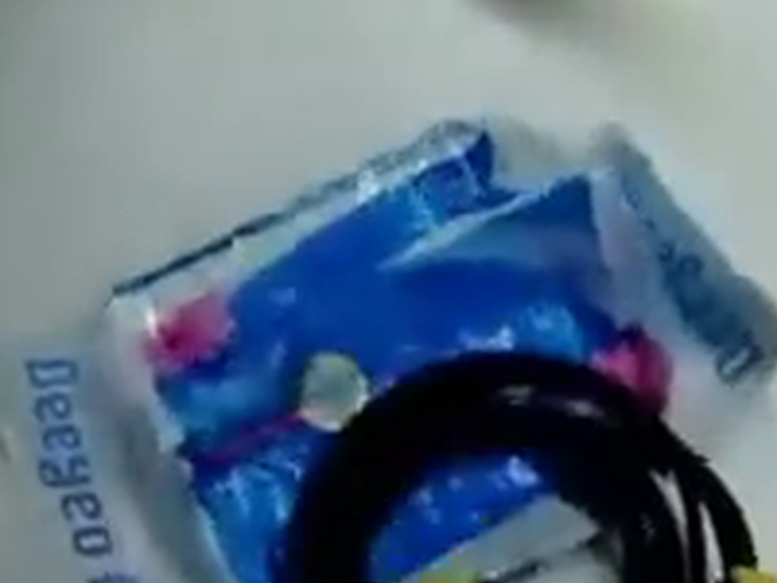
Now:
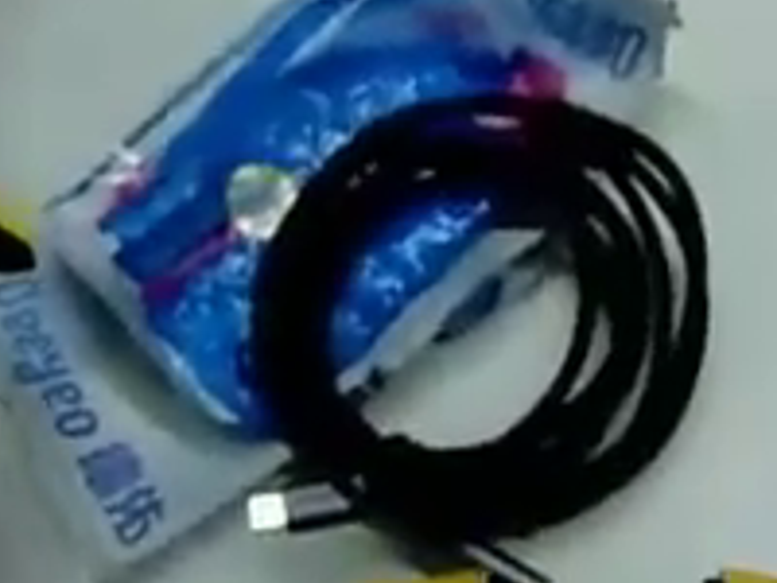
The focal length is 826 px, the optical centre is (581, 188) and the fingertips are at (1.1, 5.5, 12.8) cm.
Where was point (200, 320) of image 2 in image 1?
[242, 502]
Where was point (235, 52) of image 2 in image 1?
[343, 188]
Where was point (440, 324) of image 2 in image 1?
[479, 578]
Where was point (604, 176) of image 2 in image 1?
[678, 494]
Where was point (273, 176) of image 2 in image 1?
[352, 372]
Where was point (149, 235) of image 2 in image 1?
[209, 401]
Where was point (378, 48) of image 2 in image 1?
[495, 268]
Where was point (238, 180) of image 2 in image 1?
[315, 367]
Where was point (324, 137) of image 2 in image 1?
[414, 348]
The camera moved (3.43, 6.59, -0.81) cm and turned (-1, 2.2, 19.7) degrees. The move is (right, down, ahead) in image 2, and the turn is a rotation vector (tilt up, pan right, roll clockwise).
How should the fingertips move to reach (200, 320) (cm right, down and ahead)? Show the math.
Match in image 1: (242, 502)
Lens distortion: too large to triangulate
Estimated depth ≈ 18.6 cm
Right of the camera ≈ -9.4 cm
Down from the camera ≈ 3.2 cm
From the fingertips = (right, down, depth) - fingertips = (-9.4, 3.2, 18.6) - (1.1, 5.5, 12.8) = (-10.5, -2.3, 5.8) cm
Between the fingers? no
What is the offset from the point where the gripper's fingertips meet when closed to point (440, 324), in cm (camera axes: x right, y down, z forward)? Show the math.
Match in image 1: (479, 578)
Lens distortion: too large to triangulate
Estimated depth ≈ 19.8 cm
Right of the camera = (x - centre x) * depth / focal length = (440 - 581) * 19.8 / 826 = -3.4 cm
Down from the camera = (y - centre y) * depth / focal length = (324 - 188) * 19.8 / 826 = 3.3 cm
From the fingertips = (right, down, depth) - fingertips = (-3.4, 3.3, 19.8) - (1.1, 5.5, 12.8) = (-4.5, -2.2, 7.0) cm
Between the fingers? no
